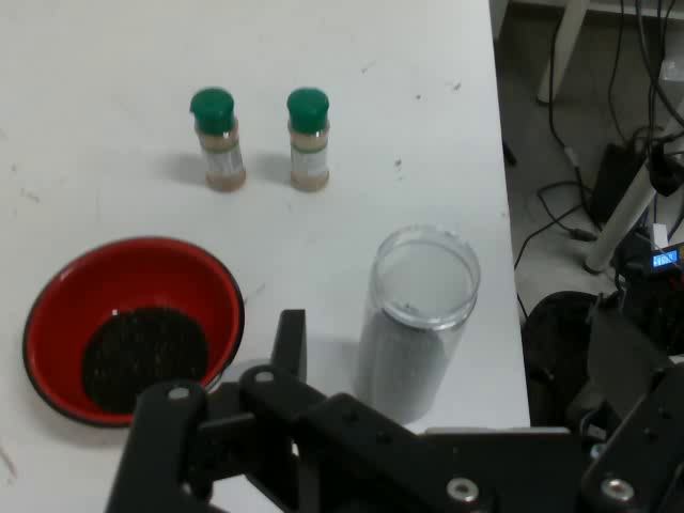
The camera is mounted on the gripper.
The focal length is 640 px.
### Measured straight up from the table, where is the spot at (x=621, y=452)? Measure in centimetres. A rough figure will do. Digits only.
38

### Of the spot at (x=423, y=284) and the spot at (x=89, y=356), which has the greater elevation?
spot at (x=423, y=284)

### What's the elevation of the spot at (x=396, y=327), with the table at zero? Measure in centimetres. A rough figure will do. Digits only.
16

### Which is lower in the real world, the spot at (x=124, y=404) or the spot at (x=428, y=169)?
spot at (x=428, y=169)

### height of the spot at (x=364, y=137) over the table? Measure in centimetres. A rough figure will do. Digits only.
0

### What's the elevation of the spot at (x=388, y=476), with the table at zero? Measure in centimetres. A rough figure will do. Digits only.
39

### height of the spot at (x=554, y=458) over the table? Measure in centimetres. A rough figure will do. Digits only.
38

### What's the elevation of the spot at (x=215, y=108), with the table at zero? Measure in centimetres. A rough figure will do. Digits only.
10

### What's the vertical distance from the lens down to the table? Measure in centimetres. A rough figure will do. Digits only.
49

